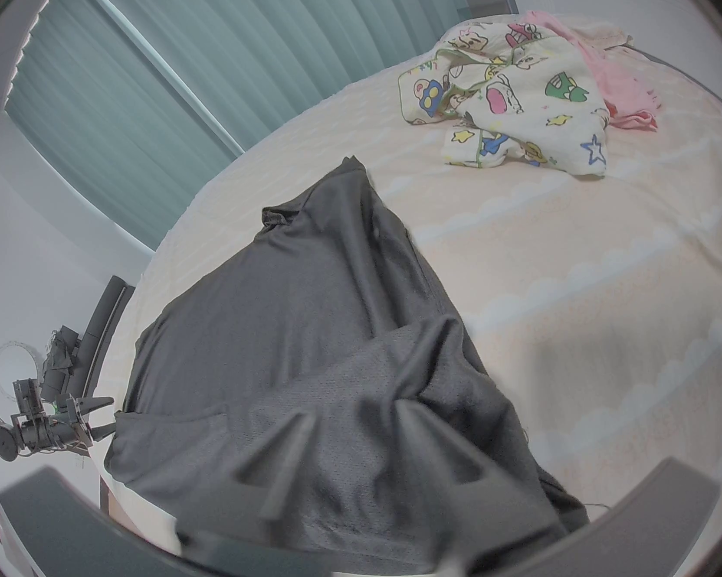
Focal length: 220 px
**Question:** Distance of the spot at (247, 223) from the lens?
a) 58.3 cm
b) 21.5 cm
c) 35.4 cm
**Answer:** c

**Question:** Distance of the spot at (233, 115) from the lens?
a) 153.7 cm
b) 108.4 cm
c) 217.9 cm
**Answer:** b

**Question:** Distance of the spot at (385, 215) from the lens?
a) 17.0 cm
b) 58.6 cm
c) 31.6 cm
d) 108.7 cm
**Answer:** a

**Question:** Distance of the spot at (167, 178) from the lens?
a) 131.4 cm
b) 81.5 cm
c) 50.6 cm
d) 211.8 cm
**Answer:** a

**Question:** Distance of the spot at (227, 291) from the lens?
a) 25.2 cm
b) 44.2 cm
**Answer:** a

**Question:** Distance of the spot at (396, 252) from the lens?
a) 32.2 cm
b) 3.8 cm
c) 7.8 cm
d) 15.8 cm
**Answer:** d

